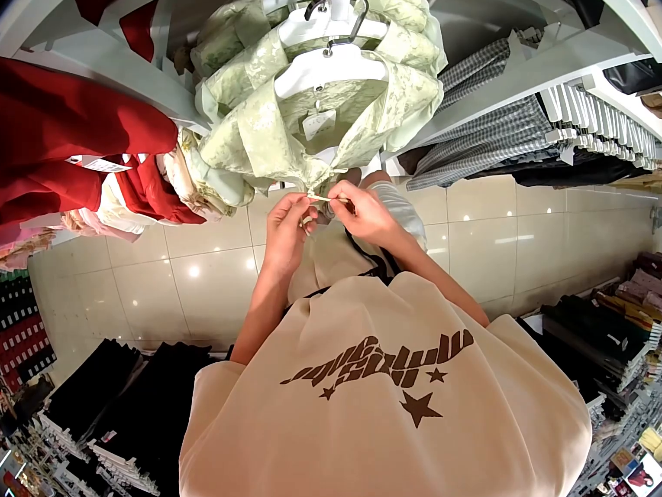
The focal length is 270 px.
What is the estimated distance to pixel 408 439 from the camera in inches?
6.64

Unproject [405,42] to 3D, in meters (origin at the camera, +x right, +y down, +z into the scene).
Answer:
(0.104, -0.298, 0.290)

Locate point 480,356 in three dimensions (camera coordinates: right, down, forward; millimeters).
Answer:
(163, 117, 241)

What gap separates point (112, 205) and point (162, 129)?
20.31 inches

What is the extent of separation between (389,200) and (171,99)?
2.023ft

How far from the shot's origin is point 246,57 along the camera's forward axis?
0.26m

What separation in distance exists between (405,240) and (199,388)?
42.1 centimetres

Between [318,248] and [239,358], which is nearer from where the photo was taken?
[239,358]

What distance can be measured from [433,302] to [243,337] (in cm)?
32.7

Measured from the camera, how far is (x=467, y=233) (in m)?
1.52

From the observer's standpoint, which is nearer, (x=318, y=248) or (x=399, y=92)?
(x=399, y=92)

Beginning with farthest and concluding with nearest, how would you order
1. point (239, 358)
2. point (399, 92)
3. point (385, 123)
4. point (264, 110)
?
point (239, 358)
point (385, 123)
point (399, 92)
point (264, 110)

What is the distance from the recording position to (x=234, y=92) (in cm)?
31.7

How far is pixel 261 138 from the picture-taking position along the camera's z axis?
0.31m

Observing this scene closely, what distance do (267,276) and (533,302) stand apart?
218.6cm

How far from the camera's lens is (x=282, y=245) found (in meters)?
0.43

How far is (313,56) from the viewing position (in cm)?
21.8

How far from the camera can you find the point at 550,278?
1824mm

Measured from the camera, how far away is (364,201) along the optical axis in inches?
16.83

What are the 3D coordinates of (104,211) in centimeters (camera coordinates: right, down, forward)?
(-64.6, -11.0, 55.1)

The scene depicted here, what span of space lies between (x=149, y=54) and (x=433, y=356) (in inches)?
20.78

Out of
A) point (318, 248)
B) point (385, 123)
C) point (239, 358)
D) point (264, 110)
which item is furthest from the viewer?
point (318, 248)

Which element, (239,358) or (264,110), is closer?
(264,110)
